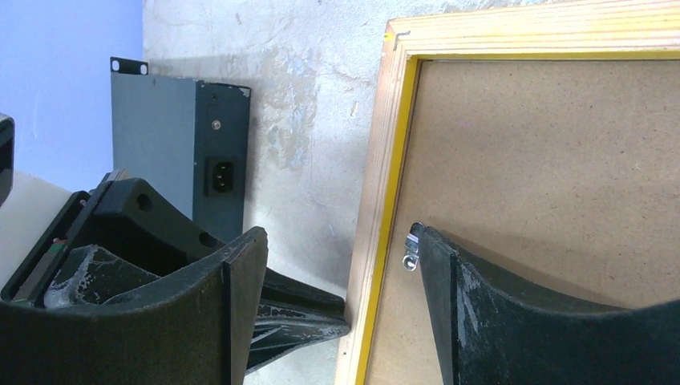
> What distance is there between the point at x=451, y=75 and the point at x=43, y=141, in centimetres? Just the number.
55.9
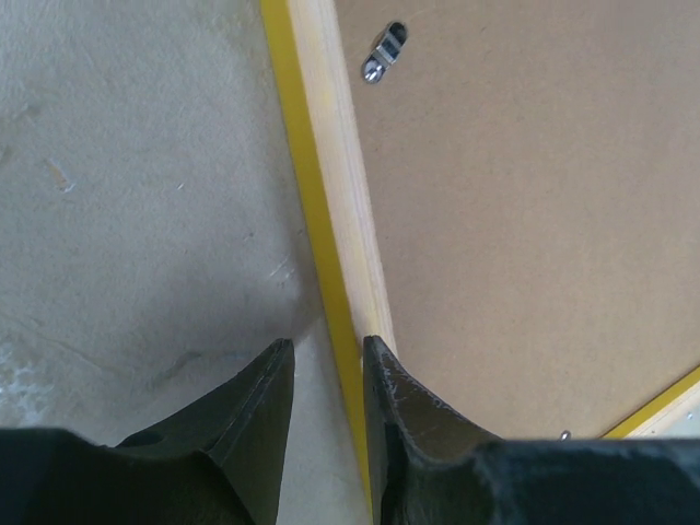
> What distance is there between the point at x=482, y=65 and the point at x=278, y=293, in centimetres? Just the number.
11.7
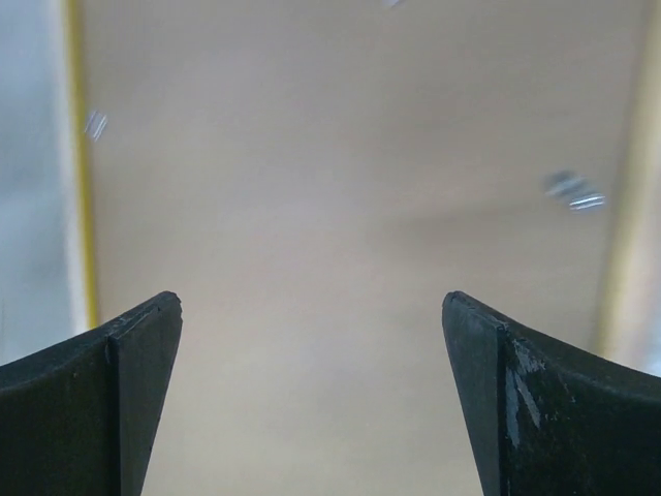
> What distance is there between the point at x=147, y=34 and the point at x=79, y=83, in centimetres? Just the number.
6.4
